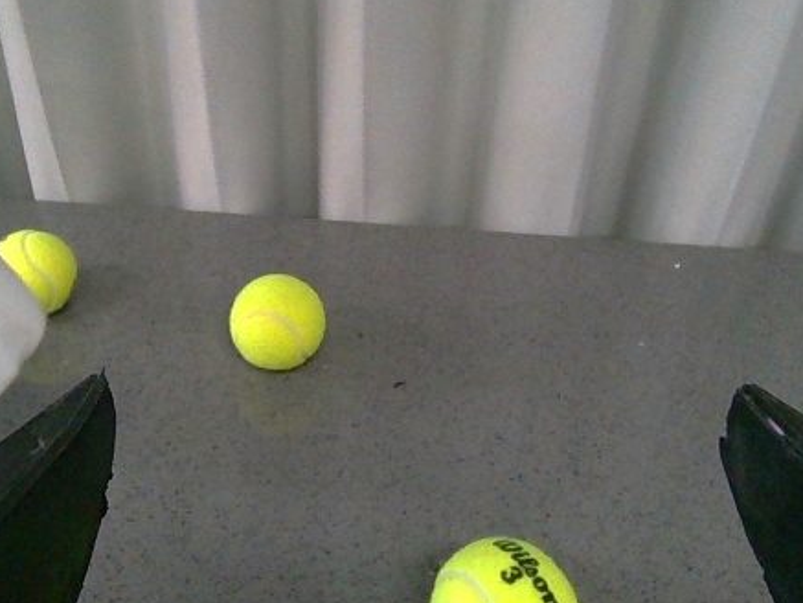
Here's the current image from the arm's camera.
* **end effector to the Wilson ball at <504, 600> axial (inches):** 4.3
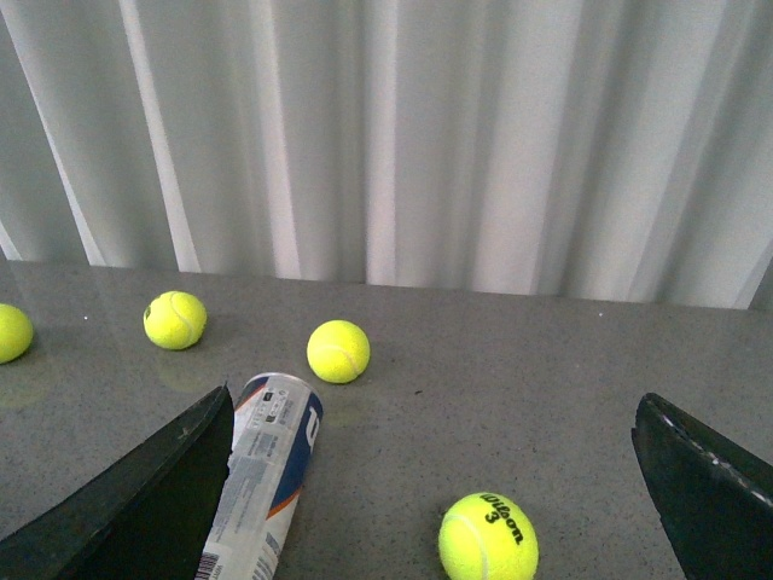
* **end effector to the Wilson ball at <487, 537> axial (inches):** 4.2
